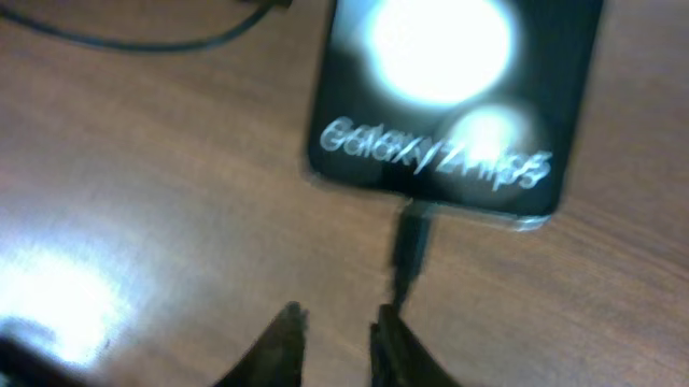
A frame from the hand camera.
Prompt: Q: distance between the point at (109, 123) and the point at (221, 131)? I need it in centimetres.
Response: 13.6 cm

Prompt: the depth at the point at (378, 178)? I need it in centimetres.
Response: 9.4 cm

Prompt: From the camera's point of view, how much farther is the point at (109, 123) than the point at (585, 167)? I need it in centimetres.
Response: 6.8 cm

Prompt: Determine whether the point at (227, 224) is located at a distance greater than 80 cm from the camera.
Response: nope

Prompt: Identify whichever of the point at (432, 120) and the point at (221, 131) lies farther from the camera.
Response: the point at (221, 131)

